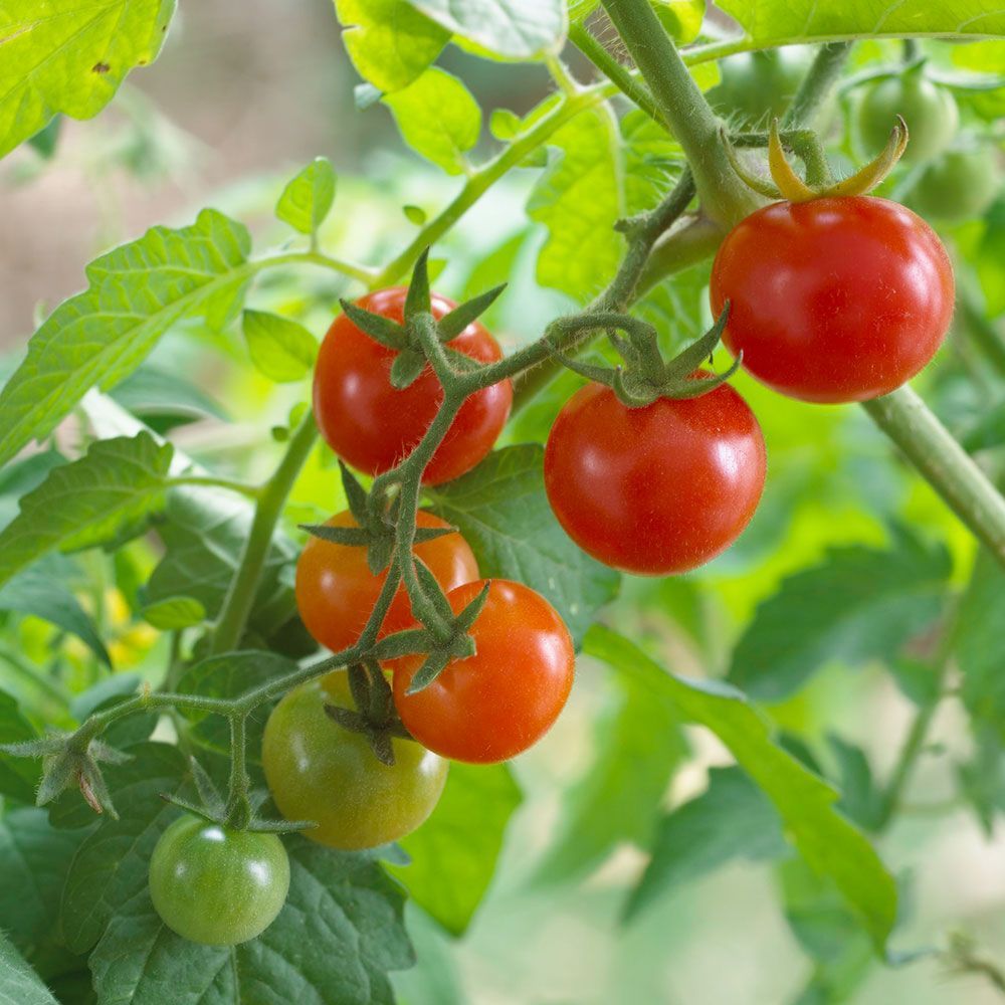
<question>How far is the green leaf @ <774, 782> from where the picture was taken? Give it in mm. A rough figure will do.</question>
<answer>about 325 mm</answer>
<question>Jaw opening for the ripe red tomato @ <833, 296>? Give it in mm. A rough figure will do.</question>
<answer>about 30 mm</answer>
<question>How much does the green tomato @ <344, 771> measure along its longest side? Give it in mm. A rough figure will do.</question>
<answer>about 25 mm</answer>
